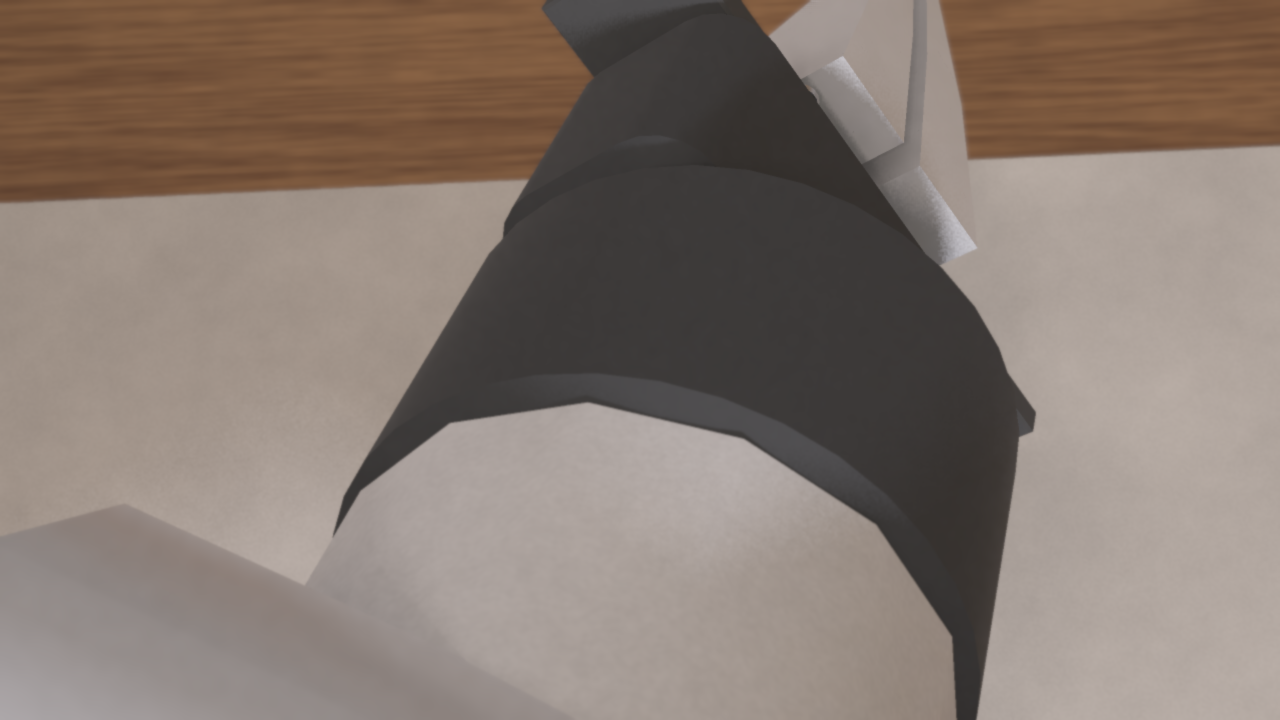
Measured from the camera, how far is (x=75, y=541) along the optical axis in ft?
0.492

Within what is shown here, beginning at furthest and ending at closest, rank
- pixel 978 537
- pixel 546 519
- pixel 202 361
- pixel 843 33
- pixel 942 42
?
pixel 202 361, pixel 942 42, pixel 843 33, pixel 978 537, pixel 546 519

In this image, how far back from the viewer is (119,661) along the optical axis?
0.136 metres

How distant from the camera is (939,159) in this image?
11.04 inches

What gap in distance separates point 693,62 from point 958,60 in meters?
1.441

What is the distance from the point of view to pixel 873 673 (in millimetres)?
172

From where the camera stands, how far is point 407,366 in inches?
17.98

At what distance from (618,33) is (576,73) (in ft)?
4.521

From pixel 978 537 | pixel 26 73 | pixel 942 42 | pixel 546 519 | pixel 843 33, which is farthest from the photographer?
pixel 26 73

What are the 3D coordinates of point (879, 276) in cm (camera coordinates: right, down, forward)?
(2.7, -0.9, 20.7)

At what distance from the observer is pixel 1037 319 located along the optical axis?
466 mm

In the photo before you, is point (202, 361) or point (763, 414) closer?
point (763, 414)

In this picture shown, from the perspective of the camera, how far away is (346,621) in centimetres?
15.4

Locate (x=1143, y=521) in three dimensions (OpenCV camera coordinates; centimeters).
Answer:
(11.9, 3.8, 43.5)

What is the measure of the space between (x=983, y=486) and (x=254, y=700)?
0.317 ft

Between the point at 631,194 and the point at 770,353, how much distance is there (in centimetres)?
3.4

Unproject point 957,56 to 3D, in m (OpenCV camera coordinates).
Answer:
(0.282, -0.270, 1.639)

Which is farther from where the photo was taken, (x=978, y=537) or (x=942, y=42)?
(x=942, y=42)

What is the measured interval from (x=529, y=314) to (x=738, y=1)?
8.1 centimetres

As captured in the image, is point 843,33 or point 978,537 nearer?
point 978,537

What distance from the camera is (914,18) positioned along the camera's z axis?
1.062 feet

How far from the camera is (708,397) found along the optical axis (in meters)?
0.182

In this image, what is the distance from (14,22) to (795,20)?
4.839 ft
